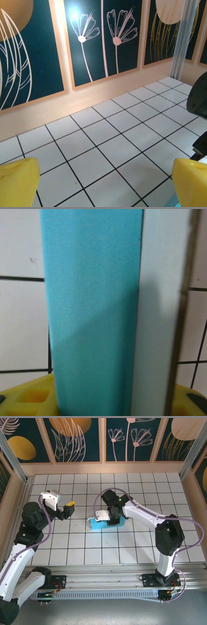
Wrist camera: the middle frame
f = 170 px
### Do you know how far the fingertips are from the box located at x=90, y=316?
I estimate 0.053 metres.

